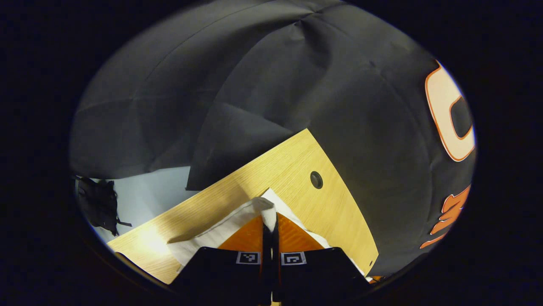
- So which is further, the point at (217, 109) or the point at (204, 182)? Reply in plain English.
- That's the point at (204, 182).
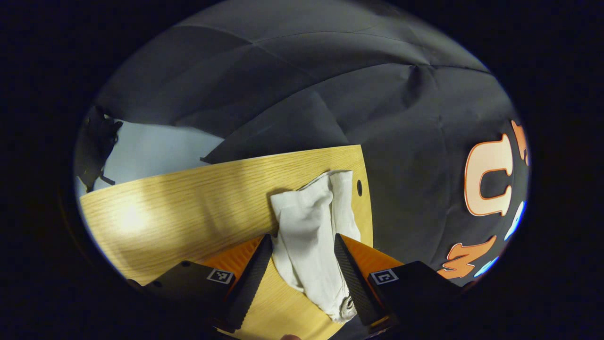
- So which is further, the point at (362, 156) or the point at (235, 148)? Reply in plain English.
- That's the point at (235, 148).
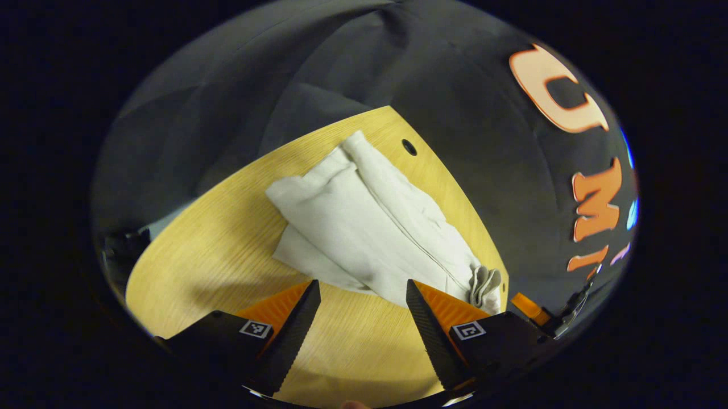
- So which is further, the point at (385, 303) or the point at (402, 103)? Reply in plain English.
- That's the point at (402, 103).
